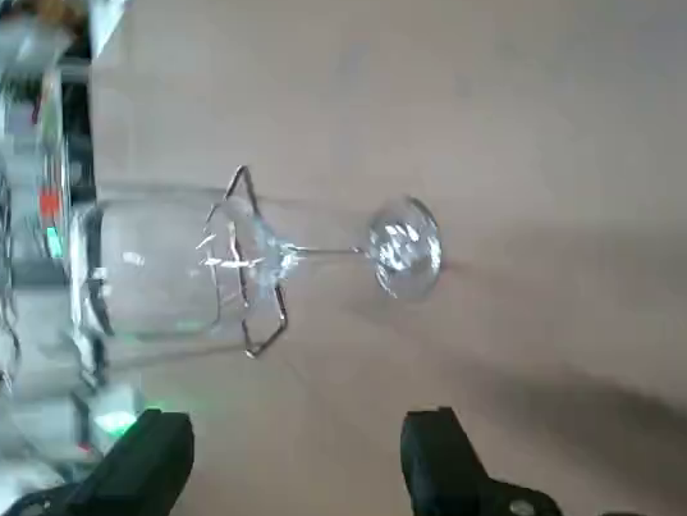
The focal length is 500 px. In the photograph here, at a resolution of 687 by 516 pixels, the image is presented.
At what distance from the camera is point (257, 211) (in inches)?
21.38

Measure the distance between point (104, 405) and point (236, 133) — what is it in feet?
3.165

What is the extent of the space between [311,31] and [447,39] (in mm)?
172

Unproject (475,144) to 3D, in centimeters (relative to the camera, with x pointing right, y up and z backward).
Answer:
(7.3, 6.3, -27.8)

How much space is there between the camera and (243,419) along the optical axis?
621 mm

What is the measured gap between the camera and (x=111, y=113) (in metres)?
1.356

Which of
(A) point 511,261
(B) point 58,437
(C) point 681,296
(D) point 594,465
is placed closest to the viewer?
(C) point 681,296

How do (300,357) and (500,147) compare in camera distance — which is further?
(300,357)

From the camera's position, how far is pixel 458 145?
0.288 meters

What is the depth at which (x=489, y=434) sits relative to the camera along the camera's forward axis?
0.923 ft

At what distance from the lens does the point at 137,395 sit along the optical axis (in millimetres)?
1279

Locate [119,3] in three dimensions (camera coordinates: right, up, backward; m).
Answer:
(-0.551, 0.627, -1.202)

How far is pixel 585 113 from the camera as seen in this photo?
0.222 metres

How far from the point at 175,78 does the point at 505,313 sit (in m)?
0.710

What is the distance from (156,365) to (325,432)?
2.516 feet

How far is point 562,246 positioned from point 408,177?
0.394 ft

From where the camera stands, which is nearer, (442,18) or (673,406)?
(673,406)

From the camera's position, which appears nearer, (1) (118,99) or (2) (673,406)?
(2) (673,406)

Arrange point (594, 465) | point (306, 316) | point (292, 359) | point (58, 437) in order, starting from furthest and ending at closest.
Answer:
point (58, 437) → point (292, 359) → point (306, 316) → point (594, 465)

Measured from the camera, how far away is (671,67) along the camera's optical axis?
19.2 cm

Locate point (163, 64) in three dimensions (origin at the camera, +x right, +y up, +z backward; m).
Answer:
(-0.315, 0.338, -0.857)

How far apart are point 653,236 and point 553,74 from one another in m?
0.088

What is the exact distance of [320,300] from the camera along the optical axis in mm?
438
